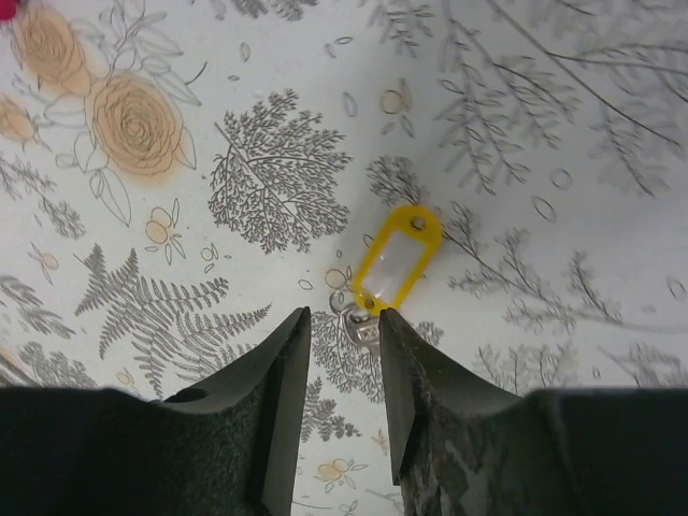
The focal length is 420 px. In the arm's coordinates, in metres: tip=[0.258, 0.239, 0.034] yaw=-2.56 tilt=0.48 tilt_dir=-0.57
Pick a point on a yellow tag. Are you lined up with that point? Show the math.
Yellow tag: at (406, 242)
Going straight down, the gripper lands at: (359, 282)
Offset right in the image: about 0.018 m
Offset up in the image: about 0.020 m
Image right, in the arm's axes = (cos(yaw), sin(yaw)) = (cos(-2.56), sin(-2.56)) = (-0.836, -0.549)
Image up, in the arm's axes = (-sin(yaw), cos(yaw)) = (0.549, -0.836)
Move = offset right * image right + offset up * image up = 0.018 * (-0.836, -0.549) + 0.020 * (0.549, -0.836) = (-0.004, -0.027) m
New position = tip + move = (0.258, 0.239) + (-0.004, -0.027) = (0.254, 0.212) m
Distance to move = sqrt((-0.004)^2 + (-0.027)^2) = 0.027 m
Lined up (within 0.02 m)? 0.027 >= 0.02, so no
